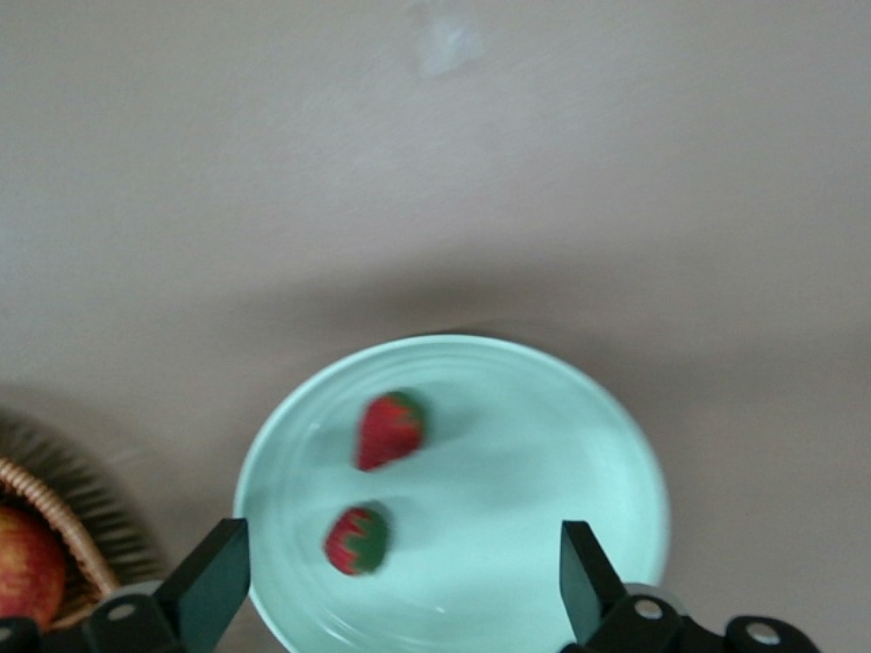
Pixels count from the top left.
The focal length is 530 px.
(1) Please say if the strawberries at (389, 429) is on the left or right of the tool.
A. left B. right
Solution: A.
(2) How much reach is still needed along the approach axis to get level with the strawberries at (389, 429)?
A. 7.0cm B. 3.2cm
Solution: A.
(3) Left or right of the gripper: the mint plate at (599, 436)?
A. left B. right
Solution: B.
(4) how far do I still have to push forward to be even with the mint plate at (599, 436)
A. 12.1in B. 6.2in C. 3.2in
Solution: C.
